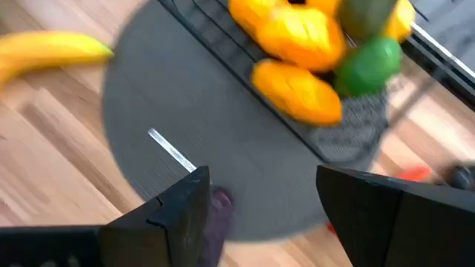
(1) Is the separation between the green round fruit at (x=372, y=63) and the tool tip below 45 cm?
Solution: Yes
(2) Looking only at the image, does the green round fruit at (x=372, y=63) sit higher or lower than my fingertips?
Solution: Higher
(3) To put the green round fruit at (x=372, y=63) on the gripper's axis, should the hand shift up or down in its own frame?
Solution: Up
